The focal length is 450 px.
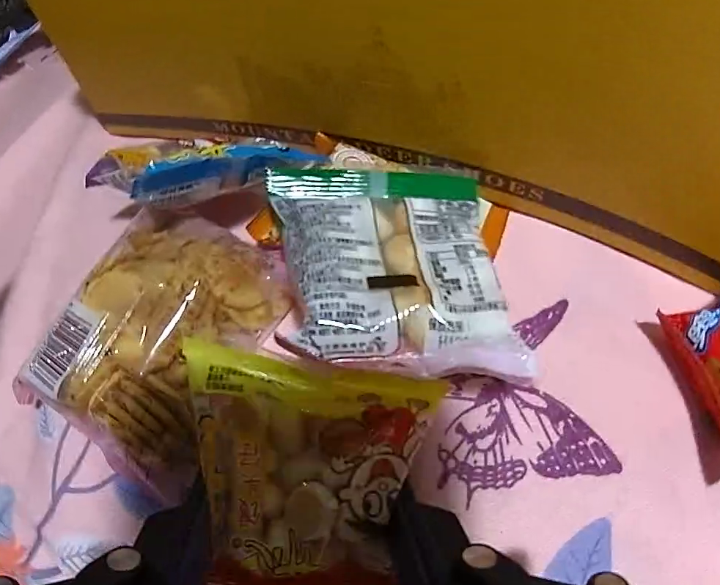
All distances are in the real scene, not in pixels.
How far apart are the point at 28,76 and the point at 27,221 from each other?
257 mm

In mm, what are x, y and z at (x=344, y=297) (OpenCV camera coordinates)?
(-4, 1, 120)

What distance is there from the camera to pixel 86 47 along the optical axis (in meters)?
0.163

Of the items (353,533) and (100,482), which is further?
(100,482)

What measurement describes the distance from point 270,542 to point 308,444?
2.6 centimetres

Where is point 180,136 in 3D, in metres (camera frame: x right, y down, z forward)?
(-0.088, -0.082, 0.207)

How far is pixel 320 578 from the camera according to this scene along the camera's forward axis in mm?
94

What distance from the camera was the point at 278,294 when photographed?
0.131 metres

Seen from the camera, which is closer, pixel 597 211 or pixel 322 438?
pixel 322 438

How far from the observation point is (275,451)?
98 millimetres

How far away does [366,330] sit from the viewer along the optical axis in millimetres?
116

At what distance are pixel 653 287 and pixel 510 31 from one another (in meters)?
0.108

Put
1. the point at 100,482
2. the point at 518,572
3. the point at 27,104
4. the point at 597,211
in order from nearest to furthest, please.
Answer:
the point at 518,572 → the point at 100,482 → the point at 597,211 → the point at 27,104

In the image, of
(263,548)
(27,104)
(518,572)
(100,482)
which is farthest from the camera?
(27,104)

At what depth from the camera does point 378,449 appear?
3.93 inches

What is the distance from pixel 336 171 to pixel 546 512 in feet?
0.403

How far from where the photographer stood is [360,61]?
137 millimetres

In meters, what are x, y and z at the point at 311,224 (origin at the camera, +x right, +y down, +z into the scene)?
(-0.014, -0.020, 0.129)

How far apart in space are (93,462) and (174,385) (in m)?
0.051

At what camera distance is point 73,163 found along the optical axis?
0.698 feet

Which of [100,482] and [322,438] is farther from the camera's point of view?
[100,482]

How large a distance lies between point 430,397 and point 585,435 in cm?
6.2

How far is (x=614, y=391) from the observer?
13.2cm
